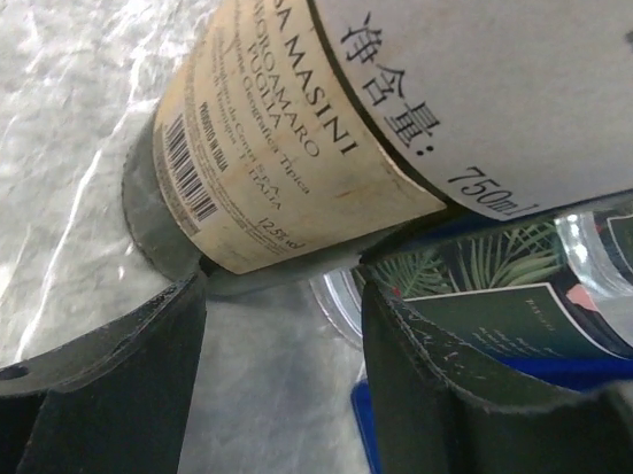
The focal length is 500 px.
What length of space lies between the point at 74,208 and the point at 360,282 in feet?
0.330

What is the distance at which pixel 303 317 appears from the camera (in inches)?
8.05

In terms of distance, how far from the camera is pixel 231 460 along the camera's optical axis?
6.97 inches

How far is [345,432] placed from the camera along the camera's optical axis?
20.4cm

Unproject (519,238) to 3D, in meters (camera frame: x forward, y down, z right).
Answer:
(0.114, 0.000, 0.046)

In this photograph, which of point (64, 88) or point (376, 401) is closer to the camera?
point (376, 401)

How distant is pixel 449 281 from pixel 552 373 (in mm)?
38

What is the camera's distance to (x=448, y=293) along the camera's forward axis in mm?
139

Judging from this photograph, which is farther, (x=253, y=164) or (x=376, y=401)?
(x=376, y=401)

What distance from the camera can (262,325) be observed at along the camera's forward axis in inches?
7.63

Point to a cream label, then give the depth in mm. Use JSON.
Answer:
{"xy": [277, 155], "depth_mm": 85}

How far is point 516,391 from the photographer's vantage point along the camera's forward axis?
6.8 centimetres

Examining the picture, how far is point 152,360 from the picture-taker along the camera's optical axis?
0.097 meters

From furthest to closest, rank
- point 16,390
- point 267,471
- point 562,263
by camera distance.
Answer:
point 267,471 → point 562,263 → point 16,390

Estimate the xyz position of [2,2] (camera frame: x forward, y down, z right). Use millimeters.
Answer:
(166, -82, -109)

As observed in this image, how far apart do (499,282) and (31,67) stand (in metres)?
0.166

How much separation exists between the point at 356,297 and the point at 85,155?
10.9 centimetres

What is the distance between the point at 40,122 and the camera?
0.165 meters
